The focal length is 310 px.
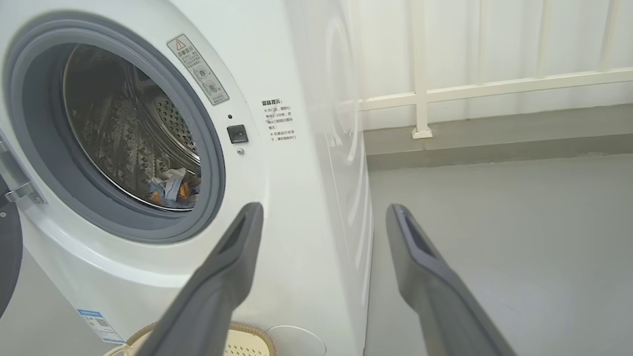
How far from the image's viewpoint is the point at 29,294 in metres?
0.909

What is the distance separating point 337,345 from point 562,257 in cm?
53.3

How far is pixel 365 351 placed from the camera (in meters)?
0.570

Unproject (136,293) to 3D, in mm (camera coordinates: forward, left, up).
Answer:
(538, 312, -200)

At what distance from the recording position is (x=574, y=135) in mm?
945

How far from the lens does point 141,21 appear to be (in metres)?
0.312

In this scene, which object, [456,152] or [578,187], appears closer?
[578,187]

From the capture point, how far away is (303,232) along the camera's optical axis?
39.4 centimetres

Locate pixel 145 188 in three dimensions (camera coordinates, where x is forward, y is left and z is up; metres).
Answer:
(0.619, 0.343, -0.022)

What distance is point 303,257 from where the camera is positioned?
41.4 cm

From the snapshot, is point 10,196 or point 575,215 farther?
point 575,215

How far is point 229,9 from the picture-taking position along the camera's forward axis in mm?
276

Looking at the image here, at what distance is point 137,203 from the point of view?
1.798ft

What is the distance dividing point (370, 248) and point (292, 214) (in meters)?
0.406

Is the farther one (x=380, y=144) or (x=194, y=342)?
(x=380, y=144)

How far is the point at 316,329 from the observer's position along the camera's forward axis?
1.594 ft

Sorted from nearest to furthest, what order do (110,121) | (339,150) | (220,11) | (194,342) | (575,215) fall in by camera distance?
(194,342) < (220,11) < (339,150) < (110,121) < (575,215)

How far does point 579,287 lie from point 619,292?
0.063 meters

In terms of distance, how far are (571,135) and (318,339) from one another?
0.993 metres

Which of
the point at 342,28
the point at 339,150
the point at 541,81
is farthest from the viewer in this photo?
the point at 541,81

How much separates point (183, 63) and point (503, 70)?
1027mm

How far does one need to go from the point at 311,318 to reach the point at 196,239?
210mm

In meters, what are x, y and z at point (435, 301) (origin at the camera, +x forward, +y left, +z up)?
(0.071, -0.027, -0.028)
